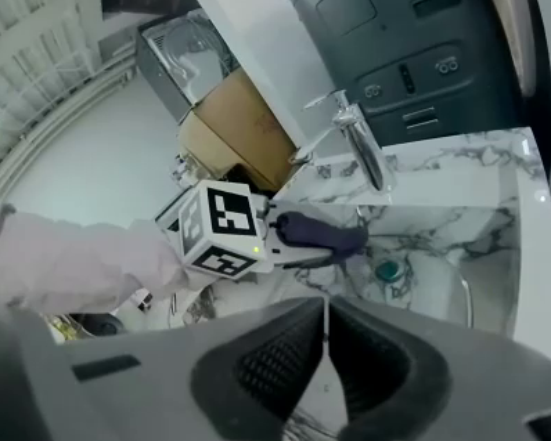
What's the z-distance of the greenish drain at pixel <389, 271> from the camera? No need to be exact. Answer: 13 inches
Estimate the camera's range to the spot at pixel <489, 242>. No need to be exact. Answer: 8 inches
Give the depth of the spot at pixel <380, 234> relative to the camera. No need to be exact. Answer: 14 inches
Estimate the distance between the camera and the spot at pixel <488, 61>. No need to be exact. Answer: 10 inches
Depth to the spot at pixel <446, 93>, please. No need to be exact. Answer: 14 inches
Distance from camera to the spot at pixel <215, 78>: does it exceed 30 inches? Answer: yes
The spot at pixel <360, 35> or the spot at pixel <204, 43>: which one is farther away from the camera? Answer: the spot at pixel <204, 43>
What is the Euclidean distance between the greenish drain at pixel <389, 271> and the spot at pixel <489, 242>? No need to be exact. Answer: 7 inches
